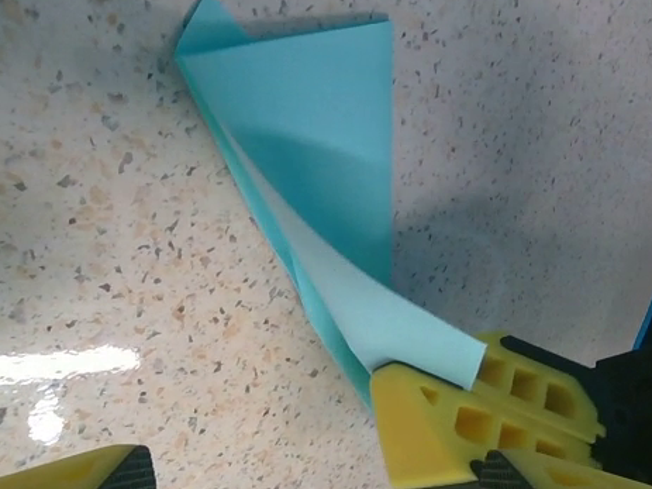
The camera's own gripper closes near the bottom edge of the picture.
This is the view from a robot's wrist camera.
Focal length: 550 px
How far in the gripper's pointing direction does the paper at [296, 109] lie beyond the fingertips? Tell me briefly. Estimated 3.4 inches.
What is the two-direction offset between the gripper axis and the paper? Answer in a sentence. 0.3 inches left and 1.7 inches up should do it.
